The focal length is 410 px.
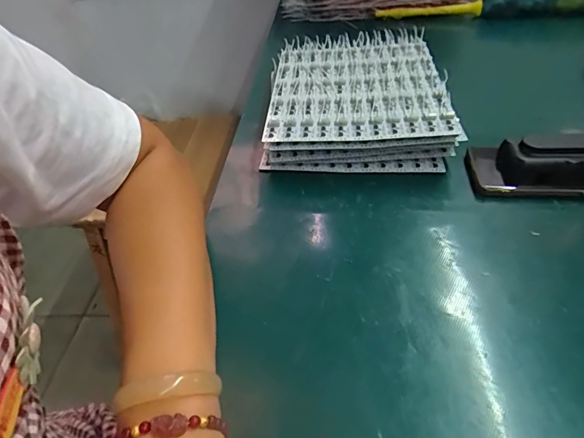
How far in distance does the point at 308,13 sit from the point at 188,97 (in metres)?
0.848

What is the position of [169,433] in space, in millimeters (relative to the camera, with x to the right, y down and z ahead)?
(-62, 108, 209)

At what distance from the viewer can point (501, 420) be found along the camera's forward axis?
255 mm

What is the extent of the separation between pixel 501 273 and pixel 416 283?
0.068 meters

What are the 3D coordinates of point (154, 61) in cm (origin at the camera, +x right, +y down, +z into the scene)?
(-49.6, -56.7, 149.0)

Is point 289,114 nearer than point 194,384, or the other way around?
point 194,384

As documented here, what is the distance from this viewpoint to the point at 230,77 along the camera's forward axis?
1.419 m

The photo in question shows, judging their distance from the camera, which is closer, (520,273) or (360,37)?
(520,273)

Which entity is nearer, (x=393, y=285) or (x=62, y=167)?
(x=62, y=167)

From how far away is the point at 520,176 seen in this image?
0.398 metres

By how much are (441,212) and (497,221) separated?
50 millimetres

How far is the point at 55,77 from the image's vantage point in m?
0.261

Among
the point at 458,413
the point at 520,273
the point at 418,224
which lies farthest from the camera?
the point at 418,224

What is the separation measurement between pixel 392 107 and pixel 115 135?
28.8cm

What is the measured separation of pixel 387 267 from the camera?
34.6cm

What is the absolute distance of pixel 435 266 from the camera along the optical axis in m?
0.343

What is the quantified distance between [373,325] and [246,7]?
3.704 ft

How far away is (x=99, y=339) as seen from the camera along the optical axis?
1076 millimetres

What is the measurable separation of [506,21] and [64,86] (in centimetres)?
66.9

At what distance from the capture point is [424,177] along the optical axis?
0.432 meters

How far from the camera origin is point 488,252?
0.351 metres

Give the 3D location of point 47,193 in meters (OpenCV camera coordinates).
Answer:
(-0.160, -0.017, 0.270)

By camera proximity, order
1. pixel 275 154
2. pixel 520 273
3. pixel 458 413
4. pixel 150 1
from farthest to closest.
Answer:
pixel 150 1 > pixel 275 154 > pixel 520 273 > pixel 458 413
